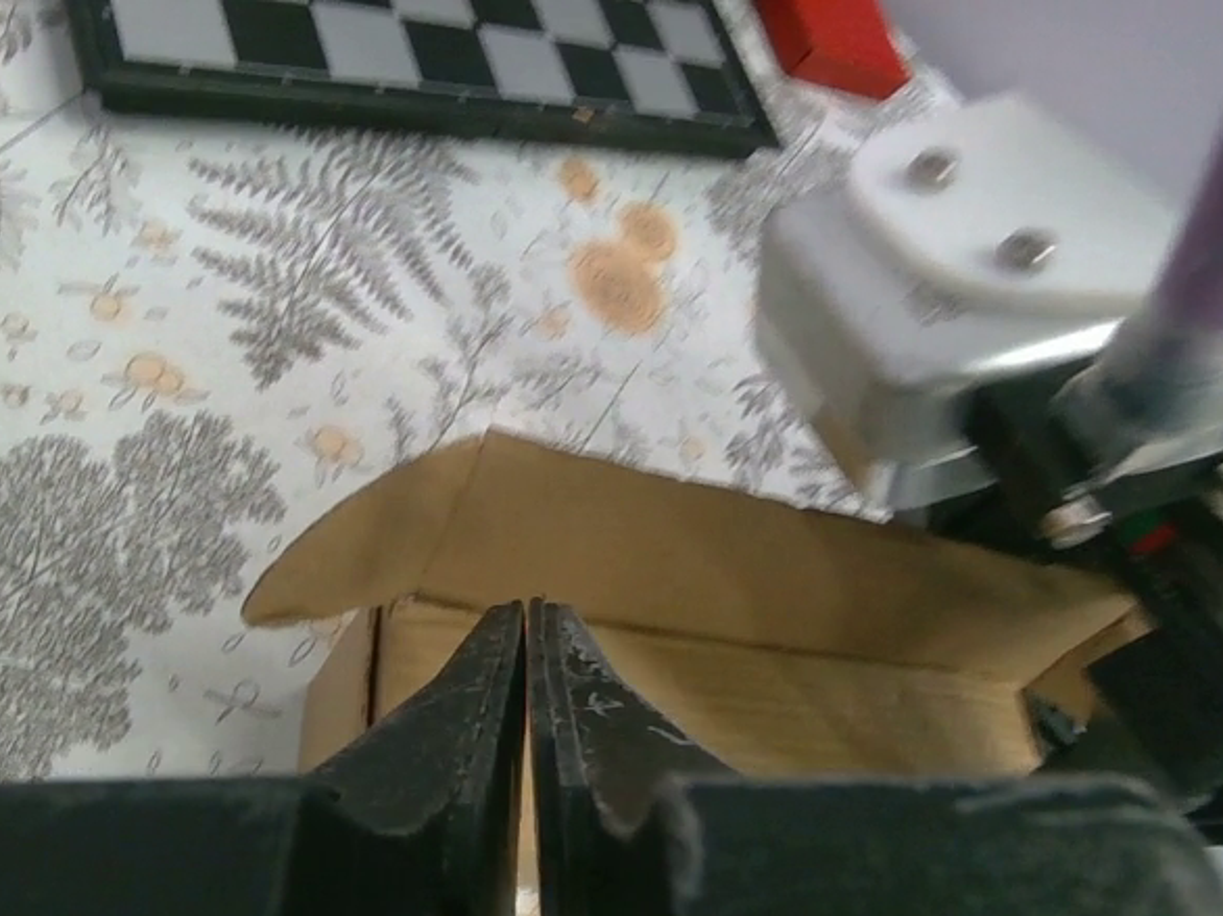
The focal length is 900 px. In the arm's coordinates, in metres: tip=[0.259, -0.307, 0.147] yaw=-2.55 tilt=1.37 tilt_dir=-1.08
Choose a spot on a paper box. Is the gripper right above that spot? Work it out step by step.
Paper box: pixel (840, 645)
Spot straight below the gripper: (326, 767)
Error right in the image ≈ 0.097 m
Error up in the image ≈ 0.018 m
Image right, in the arm's axes = (cos(yaw), sin(yaw)) = (cos(-2.55), sin(-2.55)) = (-0.830, -0.558)
Image up, in the arm's axes = (-sin(yaw), cos(yaw)) = (0.558, -0.830)
Move = error right · image right + error up · image up = 0.097 · (-0.830, -0.558) + 0.018 · (0.558, -0.830) = (-0.070, -0.069) m
New position = tip + move = (0.259, -0.307) + (-0.070, -0.069) = (0.189, -0.376) m
Distance to move = √((-0.070)² + (-0.069)²) = 0.098 m
Lined up (within 0.02 m)? 0.098 ≥ 0.02, so no
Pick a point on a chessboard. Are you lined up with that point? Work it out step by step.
Chessboard: pixel (558, 71)
Spot straight below the gripper: (326, 767)
Error right in the image ≈ 0.060 m
Error up in the image ≈ 0.294 m
Image right, in the arm's axes = (cos(yaw), sin(yaw)) = (cos(-2.55), sin(-2.55)) = (-0.830, -0.558)
Image up, in the arm's axes = (-sin(yaw), cos(yaw)) = (0.558, -0.830)
Move = error right · image right + error up · image up = 0.060 · (-0.830, -0.558) + 0.294 · (0.558, -0.830) = (0.114, -0.277) m
New position = tip + move = (0.259, -0.307) + (0.114, -0.277) = (0.373, -0.584) m
Distance to move = √(0.114² + (-0.277)²) = 0.300 m
Lined up (within 0.02 m)? 0.300 ≥ 0.02, so no
